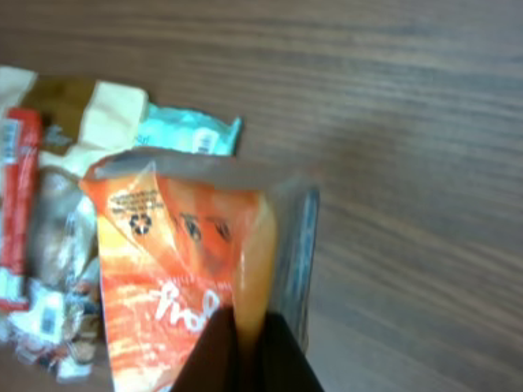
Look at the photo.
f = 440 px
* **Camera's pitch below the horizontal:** 73 deg
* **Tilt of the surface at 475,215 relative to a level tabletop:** 0 deg
